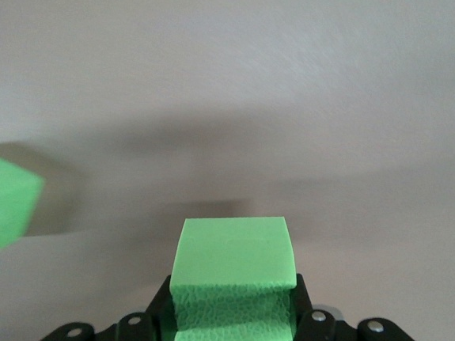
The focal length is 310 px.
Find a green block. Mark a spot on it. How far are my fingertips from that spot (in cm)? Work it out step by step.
Where the fingertips would meet: pixel (235, 286), depth ≈ 16.4 cm
Green block: pixel (233, 280), depth ≈ 14.1 cm
Forward = object depth - fingertip depth = 14.1 - 16.4 = -2.3 cm
Right of the fingertips ≈ 0.1 cm
Down from the fingertips ≈ -1.1 cm
Distance = √(forward² + right² + down²) = √((-2.3)² + 0.1² + (-1.1)²) = 2.6 cm
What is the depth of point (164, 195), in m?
0.262
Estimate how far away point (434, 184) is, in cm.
27.2
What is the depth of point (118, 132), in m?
0.247
